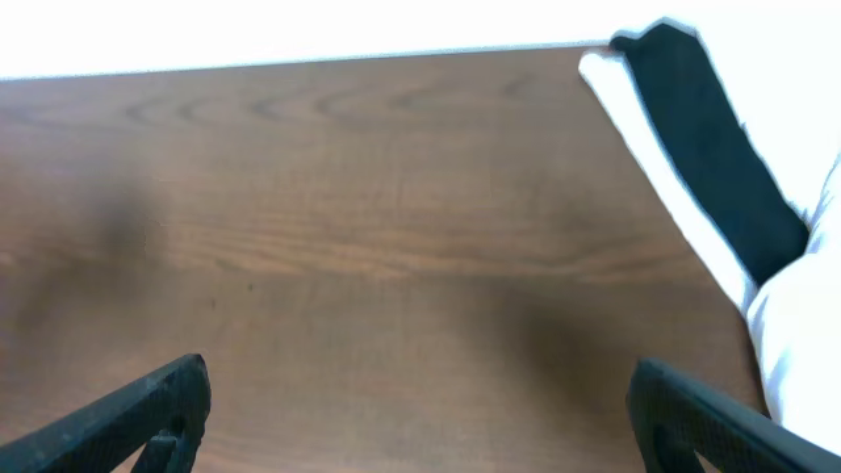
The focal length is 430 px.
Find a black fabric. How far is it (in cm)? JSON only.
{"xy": [719, 166], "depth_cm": 39.1}
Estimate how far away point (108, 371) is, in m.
0.38
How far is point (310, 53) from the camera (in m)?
0.60
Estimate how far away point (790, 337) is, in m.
0.28
